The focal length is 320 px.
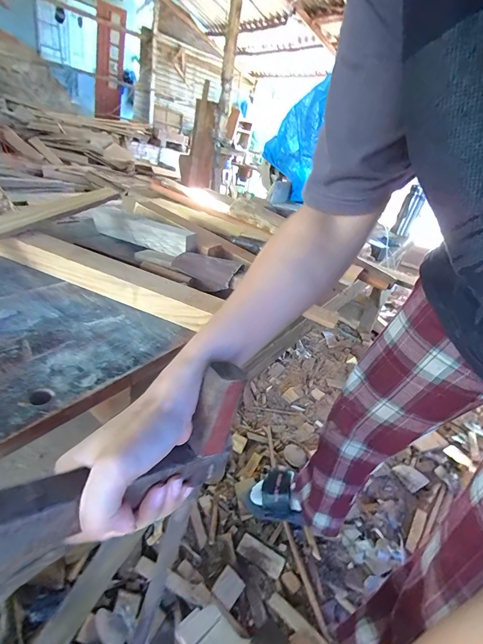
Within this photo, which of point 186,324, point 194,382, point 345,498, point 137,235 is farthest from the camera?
point 345,498

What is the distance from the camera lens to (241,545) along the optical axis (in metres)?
0.883

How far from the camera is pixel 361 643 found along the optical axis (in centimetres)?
55.6

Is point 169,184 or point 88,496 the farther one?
point 169,184

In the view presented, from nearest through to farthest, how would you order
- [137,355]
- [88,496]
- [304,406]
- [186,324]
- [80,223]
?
1. [88,496]
2. [137,355]
3. [186,324]
4. [80,223]
5. [304,406]

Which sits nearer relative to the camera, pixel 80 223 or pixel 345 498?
pixel 80 223

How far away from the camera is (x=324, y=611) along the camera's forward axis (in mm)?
795

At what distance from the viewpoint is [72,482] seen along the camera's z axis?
18.6 centimetres

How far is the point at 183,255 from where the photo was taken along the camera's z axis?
1.702ft

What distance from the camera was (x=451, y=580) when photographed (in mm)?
368

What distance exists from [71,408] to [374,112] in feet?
1.157

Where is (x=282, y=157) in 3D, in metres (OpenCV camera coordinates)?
(0.170, -0.680, 1.318)

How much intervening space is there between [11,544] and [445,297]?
49.4 centimetres

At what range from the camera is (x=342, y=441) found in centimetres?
63.5

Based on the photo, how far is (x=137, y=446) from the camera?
0.625ft

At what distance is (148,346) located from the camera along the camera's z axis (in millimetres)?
385

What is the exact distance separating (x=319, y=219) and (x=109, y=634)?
925 mm

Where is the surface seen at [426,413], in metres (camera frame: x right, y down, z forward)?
(0.301, 0.149, 0.519)

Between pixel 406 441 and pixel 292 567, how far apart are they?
0.529 m

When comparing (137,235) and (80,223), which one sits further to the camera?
(80,223)

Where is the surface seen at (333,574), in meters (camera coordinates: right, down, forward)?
(0.246, 0.676, 0.856)

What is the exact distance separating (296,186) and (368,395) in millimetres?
999

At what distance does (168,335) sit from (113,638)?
0.730 metres
